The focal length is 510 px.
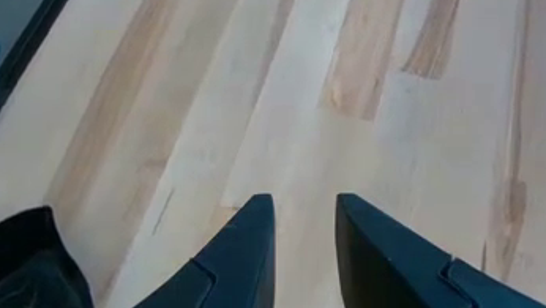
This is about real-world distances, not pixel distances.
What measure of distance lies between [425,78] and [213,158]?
0.559 feet

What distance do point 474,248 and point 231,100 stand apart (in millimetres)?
197

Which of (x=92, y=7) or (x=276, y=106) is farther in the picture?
(x=92, y=7)

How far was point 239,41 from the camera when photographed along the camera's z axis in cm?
40.8

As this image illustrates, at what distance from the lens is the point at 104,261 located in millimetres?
336

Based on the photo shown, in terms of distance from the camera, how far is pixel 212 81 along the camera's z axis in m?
0.392

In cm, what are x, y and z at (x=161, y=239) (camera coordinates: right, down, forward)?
(-7.3, 5.6, 34.1)

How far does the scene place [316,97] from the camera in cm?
38.4

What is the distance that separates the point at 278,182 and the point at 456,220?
0.397ft

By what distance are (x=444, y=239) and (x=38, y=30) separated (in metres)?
0.352

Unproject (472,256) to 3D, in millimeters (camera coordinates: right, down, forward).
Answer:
(128, 65, 331)

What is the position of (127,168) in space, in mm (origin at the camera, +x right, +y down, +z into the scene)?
(-103, 10, 364)

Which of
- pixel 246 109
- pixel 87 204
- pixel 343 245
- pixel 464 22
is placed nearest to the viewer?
pixel 343 245

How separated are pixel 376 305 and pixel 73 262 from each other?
261 millimetres

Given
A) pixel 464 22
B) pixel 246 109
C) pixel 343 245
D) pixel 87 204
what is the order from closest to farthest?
1. pixel 343 245
2. pixel 87 204
3. pixel 246 109
4. pixel 464 22

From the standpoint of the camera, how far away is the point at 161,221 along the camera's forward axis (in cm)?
34.6

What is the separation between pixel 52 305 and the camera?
32.2cm

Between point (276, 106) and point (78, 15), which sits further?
point (78, 15)

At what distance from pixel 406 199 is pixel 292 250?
0.084m

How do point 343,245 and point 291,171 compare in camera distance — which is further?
point 291,171

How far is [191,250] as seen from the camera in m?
0.338

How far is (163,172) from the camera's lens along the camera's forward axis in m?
0.361

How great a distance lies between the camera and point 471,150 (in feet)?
1.189
